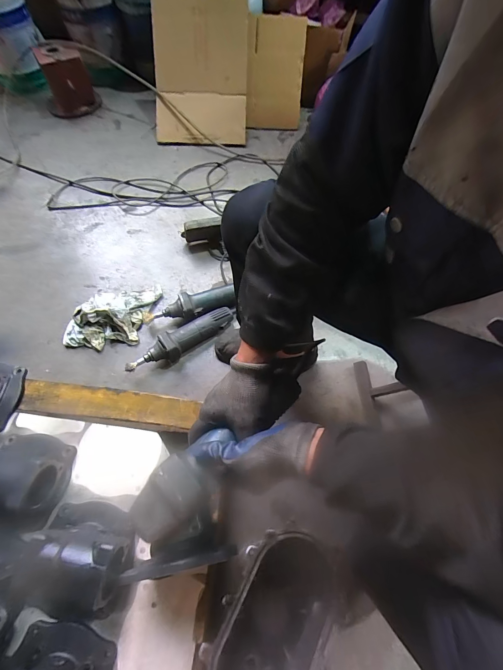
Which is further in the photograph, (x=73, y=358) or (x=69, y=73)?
(x=69, y=73)

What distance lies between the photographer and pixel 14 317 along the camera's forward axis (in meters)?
0.833

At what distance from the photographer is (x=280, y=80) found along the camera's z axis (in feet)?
3.712

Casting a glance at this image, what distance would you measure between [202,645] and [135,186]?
122.5cm

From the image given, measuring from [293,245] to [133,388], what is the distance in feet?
1.894

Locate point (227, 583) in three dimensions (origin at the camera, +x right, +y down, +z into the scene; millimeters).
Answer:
(-42, 440, 540)

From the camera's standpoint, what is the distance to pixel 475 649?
9.17 inches

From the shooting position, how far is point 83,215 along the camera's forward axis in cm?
102.1

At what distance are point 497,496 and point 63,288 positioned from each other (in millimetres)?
1013

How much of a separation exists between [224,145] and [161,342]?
2.948 ft

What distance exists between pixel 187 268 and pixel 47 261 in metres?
0.421

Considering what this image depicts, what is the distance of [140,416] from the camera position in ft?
2.032

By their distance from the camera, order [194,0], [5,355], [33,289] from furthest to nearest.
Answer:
[194,0]
[33,289]
[5,355]

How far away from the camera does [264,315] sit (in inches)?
13.80

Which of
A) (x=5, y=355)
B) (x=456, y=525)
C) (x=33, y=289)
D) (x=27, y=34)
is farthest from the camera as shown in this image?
(x=27, y=34)

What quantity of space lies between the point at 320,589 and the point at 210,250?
0.882 metres

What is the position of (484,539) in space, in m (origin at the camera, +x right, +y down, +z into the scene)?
(0.178, 0.156, 0.233)

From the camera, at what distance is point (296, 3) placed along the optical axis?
3.405ft

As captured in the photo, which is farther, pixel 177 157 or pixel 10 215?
pixel 177 157

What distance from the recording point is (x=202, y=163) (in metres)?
1.156

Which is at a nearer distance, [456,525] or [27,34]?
[456,525]

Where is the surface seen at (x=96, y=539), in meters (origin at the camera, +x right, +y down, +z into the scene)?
(-0.234, 0.309, 0.462)

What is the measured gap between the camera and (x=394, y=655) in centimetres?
54.3
